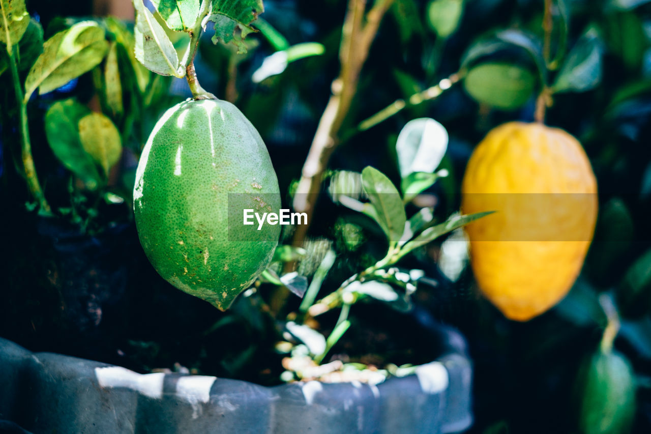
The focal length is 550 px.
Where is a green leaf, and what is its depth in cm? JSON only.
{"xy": [441, 230], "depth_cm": 27.1}
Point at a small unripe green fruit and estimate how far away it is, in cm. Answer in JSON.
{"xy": [204, 199], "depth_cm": 21.2}
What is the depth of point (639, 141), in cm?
39.9
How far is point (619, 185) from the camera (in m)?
0.406
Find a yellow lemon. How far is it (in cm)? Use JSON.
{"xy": [528, 215], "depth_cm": 31.9}
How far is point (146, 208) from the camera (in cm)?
21.8
